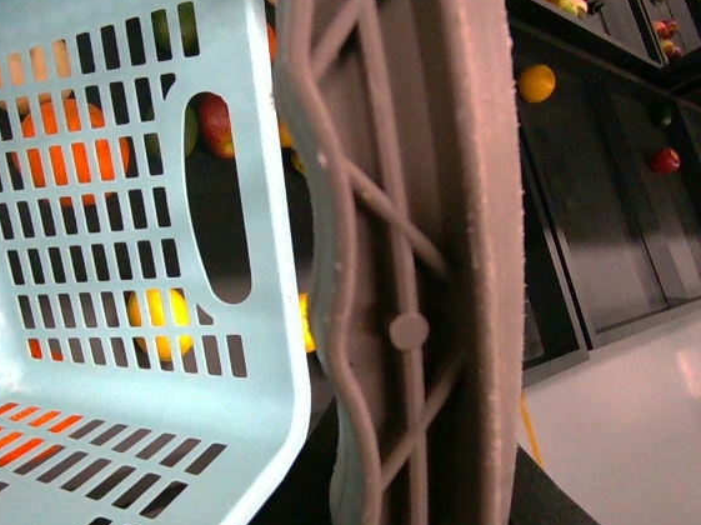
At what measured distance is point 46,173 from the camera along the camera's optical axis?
26.8 cm

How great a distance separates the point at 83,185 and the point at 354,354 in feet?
0.811

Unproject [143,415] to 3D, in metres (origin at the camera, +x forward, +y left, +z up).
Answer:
(0.272, 0.114, -0.084)

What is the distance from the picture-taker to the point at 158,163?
262 mm

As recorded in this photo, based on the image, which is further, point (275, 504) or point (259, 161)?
point (259, 161)

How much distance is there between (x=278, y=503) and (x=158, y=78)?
22.8 cm

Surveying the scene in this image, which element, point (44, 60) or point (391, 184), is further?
point (44, 60)

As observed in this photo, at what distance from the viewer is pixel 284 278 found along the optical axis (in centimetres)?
23.4

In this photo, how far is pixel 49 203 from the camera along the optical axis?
0.912 feet

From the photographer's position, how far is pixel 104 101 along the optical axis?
0.252 metres

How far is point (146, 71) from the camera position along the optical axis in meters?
0.242

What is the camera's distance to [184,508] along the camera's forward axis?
0.209 m

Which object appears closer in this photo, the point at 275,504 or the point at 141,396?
the point at 275,504

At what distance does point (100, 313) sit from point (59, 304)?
3.1cm

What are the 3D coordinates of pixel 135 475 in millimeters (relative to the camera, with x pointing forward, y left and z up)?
(231, 101, -100)

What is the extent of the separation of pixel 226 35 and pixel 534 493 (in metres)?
0.217

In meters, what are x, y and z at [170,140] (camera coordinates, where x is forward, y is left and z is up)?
(0.249, 0.090, 0.061)

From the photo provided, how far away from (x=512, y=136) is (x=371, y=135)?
0.021m

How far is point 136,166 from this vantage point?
26.7cm

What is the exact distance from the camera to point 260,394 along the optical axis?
0.254 meters
